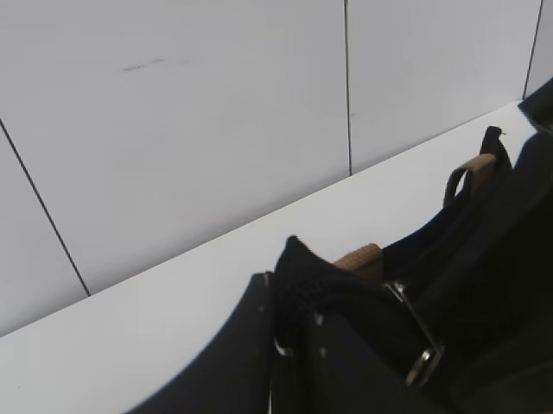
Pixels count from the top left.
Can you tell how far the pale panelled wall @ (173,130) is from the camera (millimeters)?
471 mm from the camera.

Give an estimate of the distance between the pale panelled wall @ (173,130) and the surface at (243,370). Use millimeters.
approx 428 mm

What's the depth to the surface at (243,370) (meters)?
Its depth is about 0.07 m.

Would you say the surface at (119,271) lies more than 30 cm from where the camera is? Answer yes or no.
yes

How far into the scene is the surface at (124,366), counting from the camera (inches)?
Roughly 16 in.

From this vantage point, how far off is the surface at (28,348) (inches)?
Close to 17 in.

